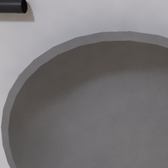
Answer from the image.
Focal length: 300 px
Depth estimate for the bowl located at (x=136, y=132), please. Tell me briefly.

About 12.6 centimeters from the camera.

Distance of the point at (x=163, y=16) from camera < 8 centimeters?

no

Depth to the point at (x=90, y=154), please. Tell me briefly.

13.7 centimeters, roughly.

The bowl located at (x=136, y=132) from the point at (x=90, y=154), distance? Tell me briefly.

2.5 centimeters

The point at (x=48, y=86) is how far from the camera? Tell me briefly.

The point at (x=48, y=86) sits about 11.8 centimeters away.

